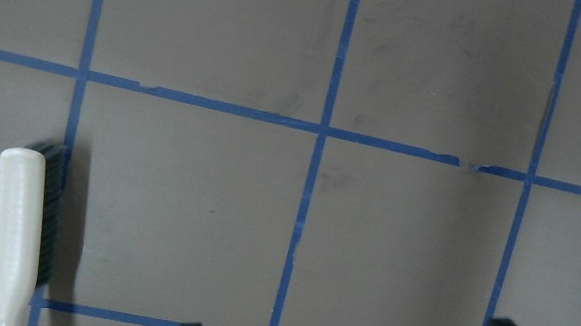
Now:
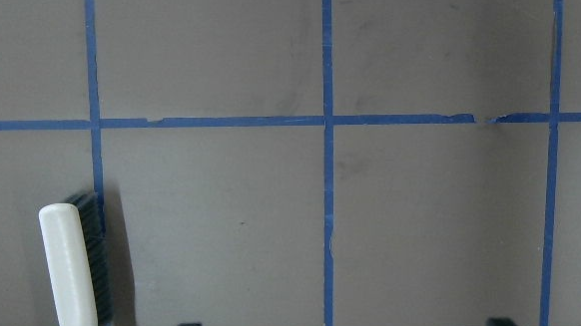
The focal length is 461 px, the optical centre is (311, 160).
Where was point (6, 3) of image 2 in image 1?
out of view
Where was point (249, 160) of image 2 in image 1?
[234, 150]
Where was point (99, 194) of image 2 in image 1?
[68, 149]
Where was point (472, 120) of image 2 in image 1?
[457, 163]
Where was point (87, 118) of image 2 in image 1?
[75, 65]
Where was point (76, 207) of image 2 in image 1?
[44, 157]
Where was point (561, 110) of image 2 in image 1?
[537, 173]
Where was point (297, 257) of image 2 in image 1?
[259, 258]
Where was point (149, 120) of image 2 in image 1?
[141, 84]
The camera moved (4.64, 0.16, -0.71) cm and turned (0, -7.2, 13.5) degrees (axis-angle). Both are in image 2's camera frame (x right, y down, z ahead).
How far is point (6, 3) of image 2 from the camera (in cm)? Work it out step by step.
In image 1: out of view, so can't triangulate
Depth ≈ 46.7 cm
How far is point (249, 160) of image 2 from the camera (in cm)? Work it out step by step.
In image 1: (234, 150)
Lens distortion: small
Without the rotation = (234, 150) rotated by (0, 7.2, -13.5) degrees = (292, 161)
Shift in x = 292 - 249 = 43 px
Pixels from centre = 292 - 311 = -19 px
Depth = (focal length × move right - pixels from centre × move ahead) / shift = (461 × 4.64 - (-19) × (-0.71)) / 43 = (2139.04 - 13.49) / 43 = 2125.55 / 43 = 49.4 cm
